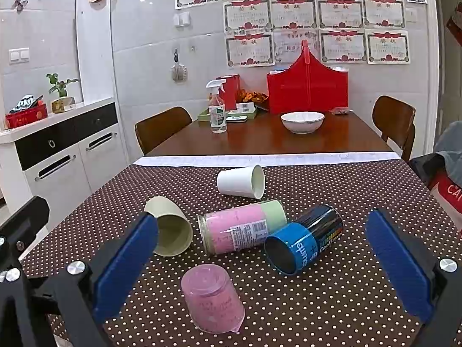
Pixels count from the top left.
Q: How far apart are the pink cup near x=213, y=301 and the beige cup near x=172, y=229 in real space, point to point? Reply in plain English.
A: Looks like 0.210 metres.
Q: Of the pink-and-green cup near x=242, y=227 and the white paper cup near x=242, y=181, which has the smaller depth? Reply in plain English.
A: The pink-and-green cup is closer.
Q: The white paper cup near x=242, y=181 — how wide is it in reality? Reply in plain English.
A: Maybe 0.062 metres.
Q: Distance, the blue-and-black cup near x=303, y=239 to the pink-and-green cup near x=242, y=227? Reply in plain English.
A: ~0.096 metres
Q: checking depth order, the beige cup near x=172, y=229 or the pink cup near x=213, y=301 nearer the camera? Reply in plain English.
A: Should be the pink cup.
